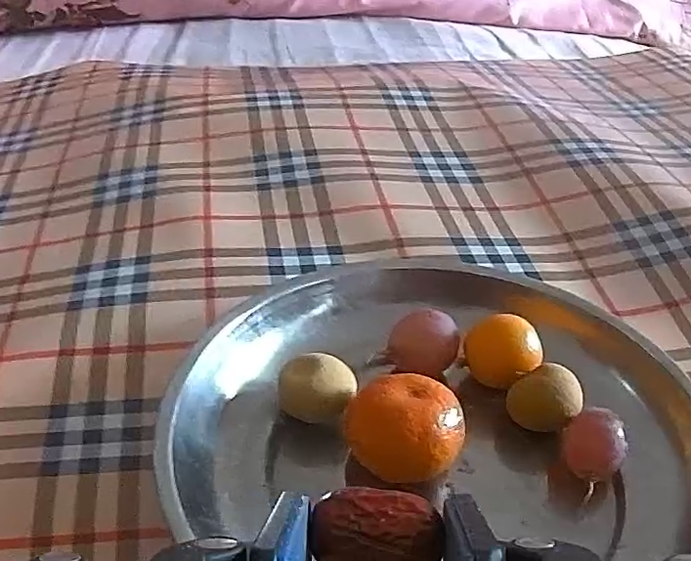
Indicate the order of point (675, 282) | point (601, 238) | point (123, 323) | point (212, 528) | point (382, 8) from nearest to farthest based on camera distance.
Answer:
point (212, 528) → point (123, 323) → point (675, 282) → point (601, 238) → point (382, 8)

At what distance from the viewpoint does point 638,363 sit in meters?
0.297

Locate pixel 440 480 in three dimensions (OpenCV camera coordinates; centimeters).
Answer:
(3.5, 7.5, 26.6)

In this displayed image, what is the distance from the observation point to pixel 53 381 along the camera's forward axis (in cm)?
29.6

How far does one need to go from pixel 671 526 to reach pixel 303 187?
28.1cm

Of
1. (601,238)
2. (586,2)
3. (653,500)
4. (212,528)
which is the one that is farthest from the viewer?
(586,2)

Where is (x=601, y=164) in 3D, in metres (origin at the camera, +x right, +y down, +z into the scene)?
(0.167, -0.078, 0.455)

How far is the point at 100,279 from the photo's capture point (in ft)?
1.165

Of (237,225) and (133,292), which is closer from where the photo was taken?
(133,292)

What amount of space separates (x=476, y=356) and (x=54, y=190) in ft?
0.958

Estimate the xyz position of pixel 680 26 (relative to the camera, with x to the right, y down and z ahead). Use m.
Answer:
(0.480, -0.378, 0.934)

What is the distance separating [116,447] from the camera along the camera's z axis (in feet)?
0.883

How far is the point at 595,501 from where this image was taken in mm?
260

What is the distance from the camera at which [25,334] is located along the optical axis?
0.321 m

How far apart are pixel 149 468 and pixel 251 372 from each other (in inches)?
2.26

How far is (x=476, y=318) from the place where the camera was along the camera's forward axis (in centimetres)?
33.0

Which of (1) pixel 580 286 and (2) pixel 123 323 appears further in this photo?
(1) pixel 580 286

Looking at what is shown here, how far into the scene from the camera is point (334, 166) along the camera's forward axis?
447 millimetres

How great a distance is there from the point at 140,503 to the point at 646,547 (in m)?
0.185

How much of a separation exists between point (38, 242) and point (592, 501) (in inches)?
12.52

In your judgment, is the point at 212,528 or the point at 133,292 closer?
the point at 212,528

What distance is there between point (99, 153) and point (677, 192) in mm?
379

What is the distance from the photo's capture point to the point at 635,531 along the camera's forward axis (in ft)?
0.801
